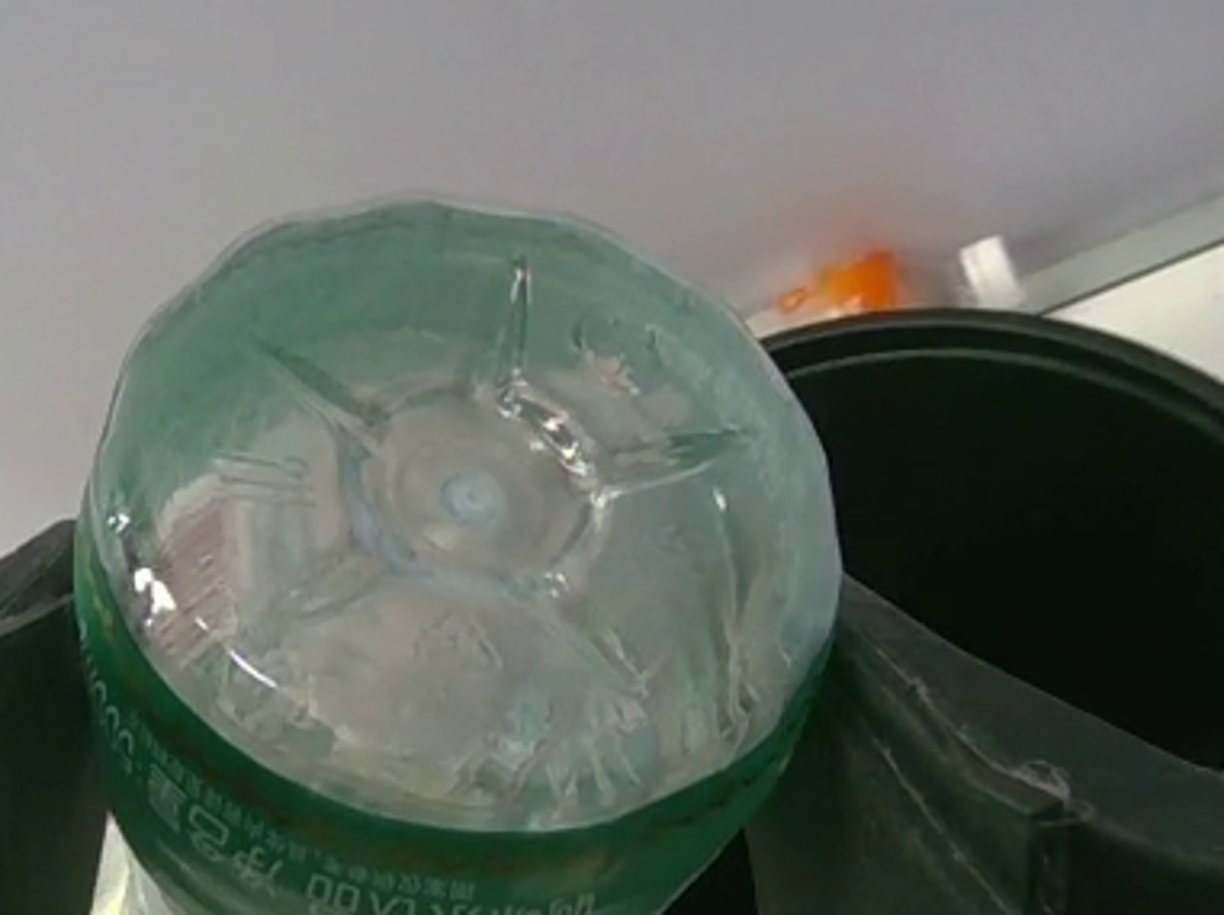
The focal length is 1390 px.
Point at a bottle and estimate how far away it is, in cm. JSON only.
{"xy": [457, 547], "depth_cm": 10.4}
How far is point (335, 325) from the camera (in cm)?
11.3
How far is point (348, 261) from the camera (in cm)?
11.7
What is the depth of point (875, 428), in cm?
34.4
